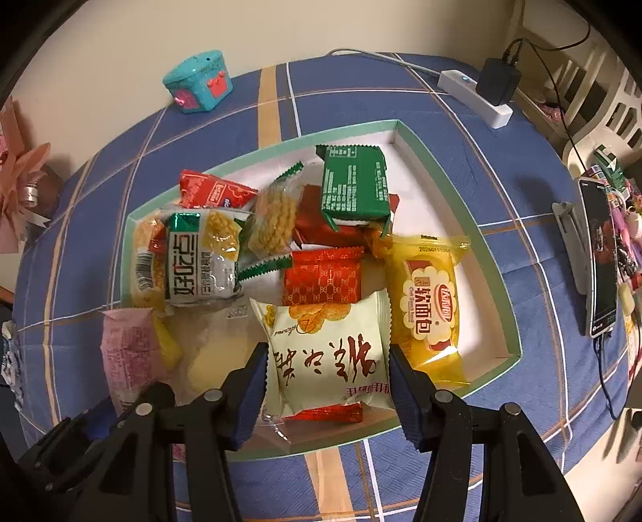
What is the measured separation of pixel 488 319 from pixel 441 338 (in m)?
0.074

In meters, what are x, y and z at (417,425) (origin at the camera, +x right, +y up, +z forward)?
(0.030, -0.047, 0.067)

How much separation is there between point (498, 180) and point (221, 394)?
0.296 metres

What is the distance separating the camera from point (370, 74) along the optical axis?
267mm

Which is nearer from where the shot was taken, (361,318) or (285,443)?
(361,318)

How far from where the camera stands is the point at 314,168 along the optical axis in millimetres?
215

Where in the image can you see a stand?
(571, 252)

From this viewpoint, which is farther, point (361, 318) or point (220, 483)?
point (361, 318)

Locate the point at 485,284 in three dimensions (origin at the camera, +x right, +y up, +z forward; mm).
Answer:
(120, -1, 158)

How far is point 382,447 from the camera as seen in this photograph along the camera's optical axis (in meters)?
0.145

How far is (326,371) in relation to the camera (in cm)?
10.7

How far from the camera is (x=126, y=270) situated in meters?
0.175

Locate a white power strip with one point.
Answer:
(475, 94)

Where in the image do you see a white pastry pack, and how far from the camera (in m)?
[327,349], 0.111 m

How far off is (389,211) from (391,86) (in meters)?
0.269

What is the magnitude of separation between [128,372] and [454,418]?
16.6cm

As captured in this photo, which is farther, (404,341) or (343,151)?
(343,151)

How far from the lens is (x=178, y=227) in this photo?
0.446ft

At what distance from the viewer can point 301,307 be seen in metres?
0.125

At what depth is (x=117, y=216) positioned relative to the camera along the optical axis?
229 mm

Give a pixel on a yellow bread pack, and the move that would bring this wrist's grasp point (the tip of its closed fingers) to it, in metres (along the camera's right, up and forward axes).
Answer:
(429, 309), offset (0.054, 0.022, -0.007)
